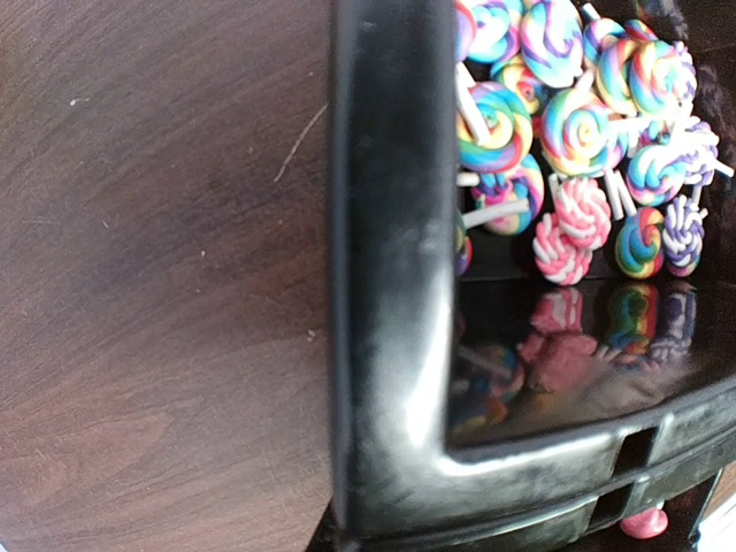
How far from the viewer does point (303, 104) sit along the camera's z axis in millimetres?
123

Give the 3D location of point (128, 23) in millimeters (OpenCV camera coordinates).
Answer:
(-101, -107, 109)

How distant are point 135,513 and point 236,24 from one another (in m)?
0.23

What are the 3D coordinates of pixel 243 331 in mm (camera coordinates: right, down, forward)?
(-50, 16, 138)

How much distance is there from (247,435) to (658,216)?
0.590ft

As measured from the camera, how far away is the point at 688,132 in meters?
0.10

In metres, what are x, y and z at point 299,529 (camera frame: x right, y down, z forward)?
(-0.037, 0.116, 0.159)

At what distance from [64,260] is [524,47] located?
184mm

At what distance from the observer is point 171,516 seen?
6.06 inches

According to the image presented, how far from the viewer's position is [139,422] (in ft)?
0.47

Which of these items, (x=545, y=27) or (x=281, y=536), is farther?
(x=281, y=536)

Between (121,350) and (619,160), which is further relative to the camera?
(121,350)

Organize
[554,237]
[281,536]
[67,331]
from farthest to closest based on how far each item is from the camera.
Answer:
[281,536], [67,331], [554,237]

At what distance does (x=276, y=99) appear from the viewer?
0.400 feet

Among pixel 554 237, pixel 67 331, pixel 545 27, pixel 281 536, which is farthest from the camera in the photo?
pixel 281 536

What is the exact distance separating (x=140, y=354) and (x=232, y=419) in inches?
1.83

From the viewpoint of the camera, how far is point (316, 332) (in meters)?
0.14

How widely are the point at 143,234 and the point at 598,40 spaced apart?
170mm

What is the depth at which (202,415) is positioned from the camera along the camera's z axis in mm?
143

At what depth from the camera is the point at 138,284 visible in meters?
0.13

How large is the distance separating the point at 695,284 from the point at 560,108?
0.282 feet

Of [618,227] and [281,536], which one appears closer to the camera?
[618,227]

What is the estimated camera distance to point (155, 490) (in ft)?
0.49
